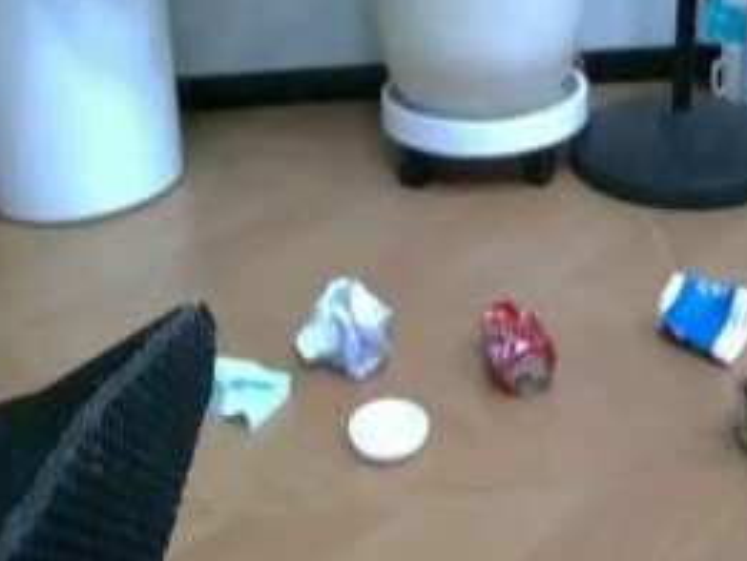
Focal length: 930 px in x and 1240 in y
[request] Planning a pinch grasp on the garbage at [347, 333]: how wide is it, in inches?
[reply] Something like 4.4 in.
